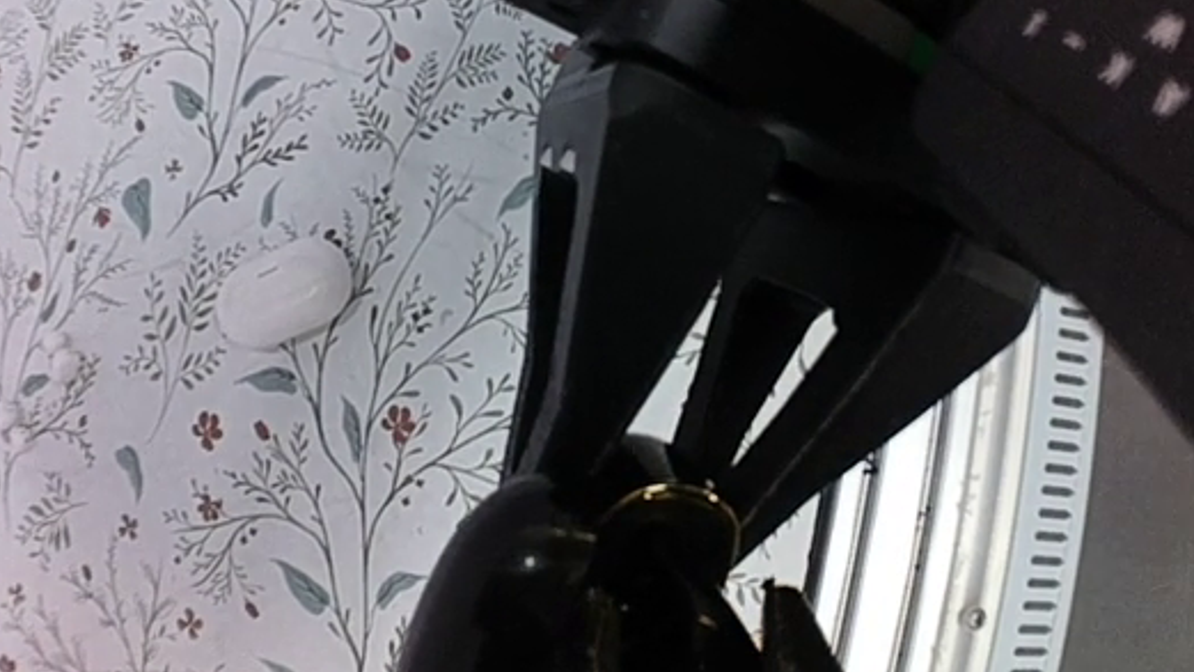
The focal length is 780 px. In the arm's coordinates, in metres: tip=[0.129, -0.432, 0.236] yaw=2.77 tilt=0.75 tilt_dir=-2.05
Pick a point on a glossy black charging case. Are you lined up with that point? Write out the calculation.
Glossy black charging case: at (493, 647)
Where the gripper would land if it went straight down: (636, 512)
Error right in the image ~ -0.024 m
Error up in the image ~ -0.002 m
Image right, in the arm's axes = (cos(yaw), sin(yaw)) = (cos(2.77), sin(2.77)) = (-0.932, 0.363)
Image up, in the arm's axes = (-sin(yaw), cos(yaw)) = (-0.363, -0.932)
Move = error right * image right + error up * image up = -0.024 * (-0.932, 0.363) + (-0.002) * (-0.363, -0.932) = (0.023, -0.007) m
New position = tip + move = (0.129, -0.432) + (0.023, -0.007) = (0.152, -0.439) m
Distance to move = sqrt(0.023**2 + (-0.007)**2) = 0.024 m
Lined up (within 0.02 m)? 0.024 >= 0.02, so no
